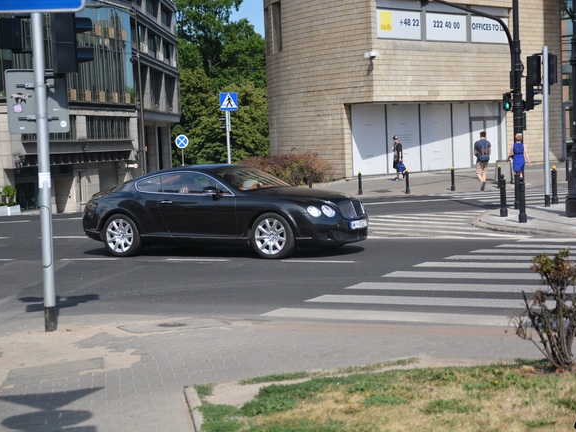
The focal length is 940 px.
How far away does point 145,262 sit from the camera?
16.4 meters

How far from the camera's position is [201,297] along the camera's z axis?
41.3ft

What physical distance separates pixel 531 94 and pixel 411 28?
1772 cm

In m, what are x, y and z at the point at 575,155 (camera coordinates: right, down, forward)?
(6.33, -1.33, 20.65)

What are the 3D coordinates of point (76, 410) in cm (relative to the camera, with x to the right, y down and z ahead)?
(-161, 148, 712)

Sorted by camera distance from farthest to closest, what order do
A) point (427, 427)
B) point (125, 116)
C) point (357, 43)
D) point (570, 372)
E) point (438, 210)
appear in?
point (125, 116)
point (357, 43)
point (438, 210)
point (570, 372)
point (427, 427)

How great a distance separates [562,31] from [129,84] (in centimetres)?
3156

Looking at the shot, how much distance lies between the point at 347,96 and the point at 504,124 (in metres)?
9.37

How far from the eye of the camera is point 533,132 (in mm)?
44451

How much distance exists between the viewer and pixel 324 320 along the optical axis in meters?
10.6

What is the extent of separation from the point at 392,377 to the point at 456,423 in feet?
4.69

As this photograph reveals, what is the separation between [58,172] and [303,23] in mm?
21470

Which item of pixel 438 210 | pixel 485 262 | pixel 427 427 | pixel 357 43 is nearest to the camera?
pixel 427 427

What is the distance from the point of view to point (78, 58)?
408 inches

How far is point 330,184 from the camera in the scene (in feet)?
127

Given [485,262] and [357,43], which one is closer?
[485,262]

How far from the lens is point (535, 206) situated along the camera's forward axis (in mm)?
24605

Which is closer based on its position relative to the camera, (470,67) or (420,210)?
(420,210)

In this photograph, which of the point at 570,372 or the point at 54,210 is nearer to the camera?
the point at 570,372

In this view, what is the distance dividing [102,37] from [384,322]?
54339mm

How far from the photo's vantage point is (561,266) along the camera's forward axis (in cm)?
700

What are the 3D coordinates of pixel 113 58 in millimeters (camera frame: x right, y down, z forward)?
(-11841, -10687, 63425)

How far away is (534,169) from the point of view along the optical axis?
41853 millimetres
